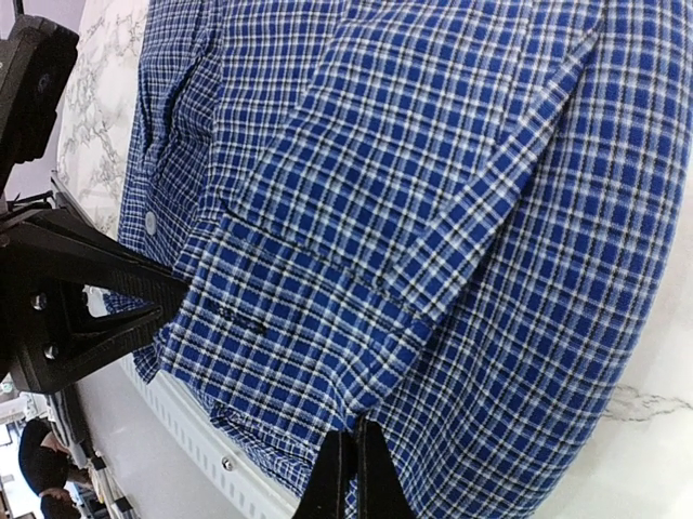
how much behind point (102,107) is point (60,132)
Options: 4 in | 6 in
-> 6 in
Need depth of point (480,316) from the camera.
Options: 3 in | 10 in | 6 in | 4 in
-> 4 in
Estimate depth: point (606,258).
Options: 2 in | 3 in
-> 3 in
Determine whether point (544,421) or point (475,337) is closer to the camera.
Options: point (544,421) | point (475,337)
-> point (544,421)
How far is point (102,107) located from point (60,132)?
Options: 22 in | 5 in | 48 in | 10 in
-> 10 in
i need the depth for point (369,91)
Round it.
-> 4 in
